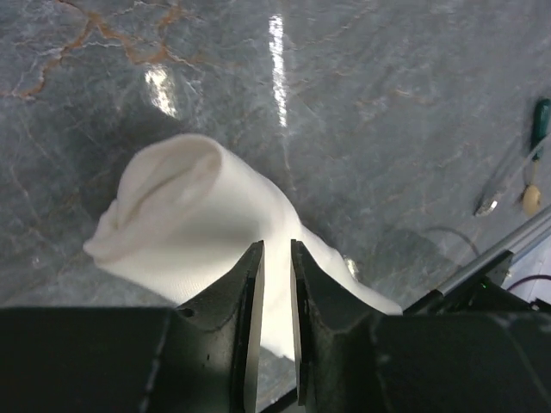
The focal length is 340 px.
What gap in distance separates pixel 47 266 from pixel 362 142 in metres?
0.20

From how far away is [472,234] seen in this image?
0.41 metres

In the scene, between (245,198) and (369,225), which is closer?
(245,198)

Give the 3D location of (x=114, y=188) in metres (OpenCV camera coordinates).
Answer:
(-0.076, -0.009, 0.154)

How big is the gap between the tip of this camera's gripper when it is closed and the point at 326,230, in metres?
0.11

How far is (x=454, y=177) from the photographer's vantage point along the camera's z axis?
1.081 feet

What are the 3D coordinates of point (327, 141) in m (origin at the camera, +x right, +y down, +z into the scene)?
(0.030, -0.043, 0.216)

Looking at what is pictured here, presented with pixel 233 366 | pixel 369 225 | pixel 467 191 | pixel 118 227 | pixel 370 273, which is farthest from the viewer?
pixel 467 191

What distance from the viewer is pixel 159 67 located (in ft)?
0.47

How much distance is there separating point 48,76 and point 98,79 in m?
0.02

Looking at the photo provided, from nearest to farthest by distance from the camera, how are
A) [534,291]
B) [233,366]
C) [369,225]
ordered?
[233,366], [369,225], [534,291]

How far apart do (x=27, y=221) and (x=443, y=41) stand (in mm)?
276

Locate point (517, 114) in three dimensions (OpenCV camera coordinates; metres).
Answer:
(0.252, -0.100, 0.354)

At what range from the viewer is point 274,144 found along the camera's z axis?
194 mm

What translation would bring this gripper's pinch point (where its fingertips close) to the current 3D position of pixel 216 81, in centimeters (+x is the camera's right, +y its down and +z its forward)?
(-2.9, -7.9, 1.1)

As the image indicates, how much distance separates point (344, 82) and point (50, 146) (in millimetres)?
158

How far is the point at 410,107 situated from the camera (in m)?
0.25

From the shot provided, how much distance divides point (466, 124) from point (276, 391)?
0.973 feet

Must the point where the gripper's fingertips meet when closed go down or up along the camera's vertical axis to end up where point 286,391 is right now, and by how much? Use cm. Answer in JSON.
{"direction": "down", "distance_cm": 15.3}

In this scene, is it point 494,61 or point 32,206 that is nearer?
point 32,206

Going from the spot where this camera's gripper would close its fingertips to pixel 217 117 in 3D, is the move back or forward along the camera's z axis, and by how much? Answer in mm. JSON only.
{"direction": "forward", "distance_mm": 19}

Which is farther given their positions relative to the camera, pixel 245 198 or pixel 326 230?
pixel 326 230

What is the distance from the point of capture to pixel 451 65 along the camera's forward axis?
0.26m

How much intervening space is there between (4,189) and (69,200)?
0.073ft

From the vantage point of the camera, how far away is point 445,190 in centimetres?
33.0

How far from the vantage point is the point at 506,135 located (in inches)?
14.18

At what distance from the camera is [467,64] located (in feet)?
0.88
